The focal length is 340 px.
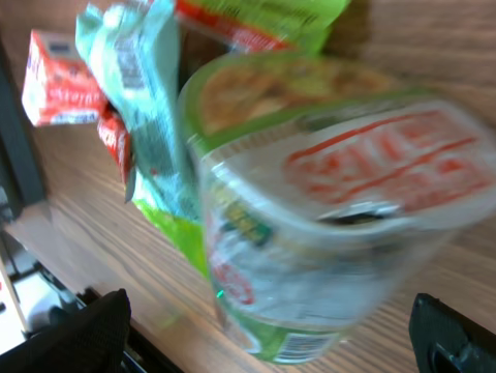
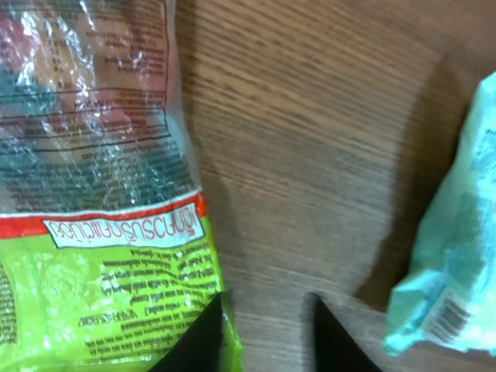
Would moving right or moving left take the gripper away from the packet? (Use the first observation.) right
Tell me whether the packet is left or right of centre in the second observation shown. right
